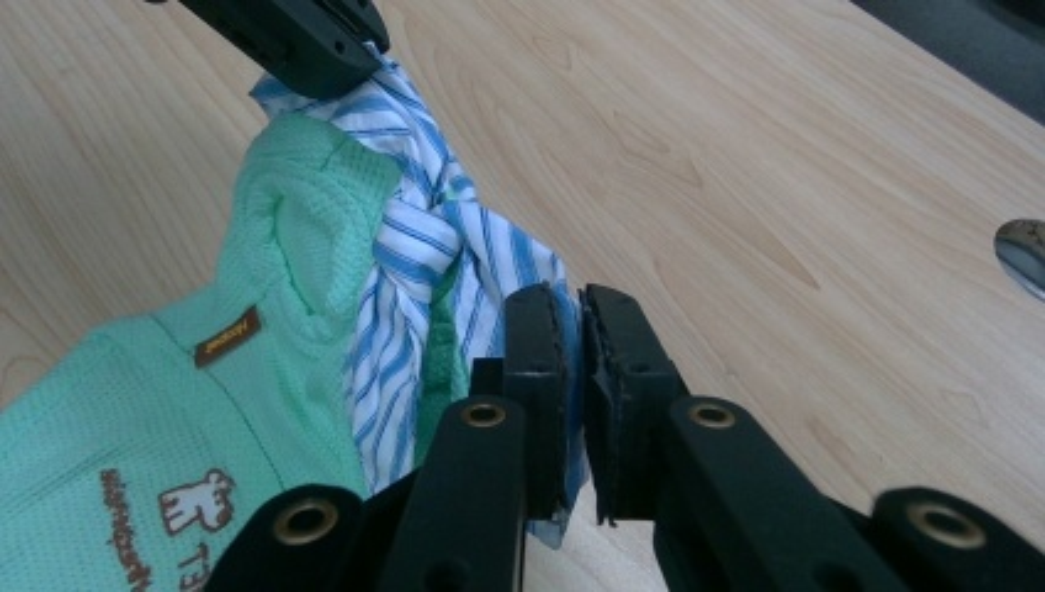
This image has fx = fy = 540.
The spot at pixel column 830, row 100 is 0 cm above the work surface.
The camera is 21 cm above the work surface.
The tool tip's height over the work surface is 10 cm.
